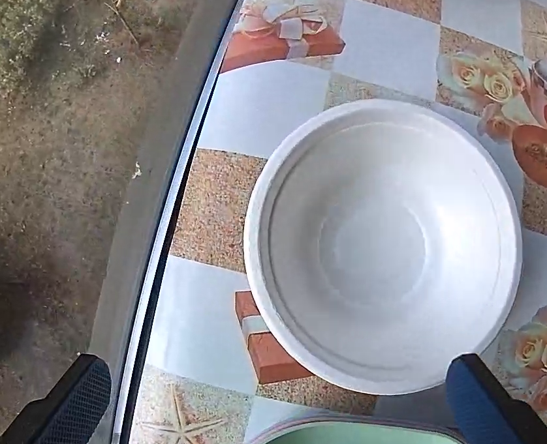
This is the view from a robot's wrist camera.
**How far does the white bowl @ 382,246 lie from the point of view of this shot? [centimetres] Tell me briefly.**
The distance between the lens and the white bowl @ 382,246 is 21.9 cm.

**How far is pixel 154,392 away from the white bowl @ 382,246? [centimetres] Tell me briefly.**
As the crow flies, pixel 154,392 to the white bowl @ 382,246 is 15.5 cm.

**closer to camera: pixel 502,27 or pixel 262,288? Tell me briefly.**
Of pixel 502,27 and pixel 262,288, the one in front from the camera's view is pixel 262,288.

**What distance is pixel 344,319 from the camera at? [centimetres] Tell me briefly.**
Pixel 344,319 lies at roughly 20.1 cm from the camera.

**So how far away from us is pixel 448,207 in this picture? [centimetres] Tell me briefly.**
From the lens, pixel 448,207 is about 21.3 cm away.

